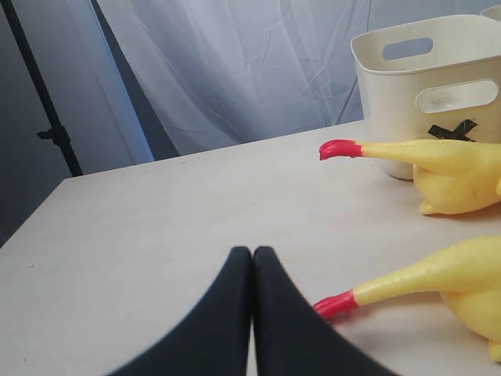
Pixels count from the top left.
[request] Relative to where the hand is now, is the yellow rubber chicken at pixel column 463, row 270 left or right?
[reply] right
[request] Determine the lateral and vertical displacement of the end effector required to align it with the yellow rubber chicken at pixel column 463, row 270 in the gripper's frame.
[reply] 0.138 metres right, 0.078 metres down
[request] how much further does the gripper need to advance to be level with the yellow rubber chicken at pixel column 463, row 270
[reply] 0.114 metres
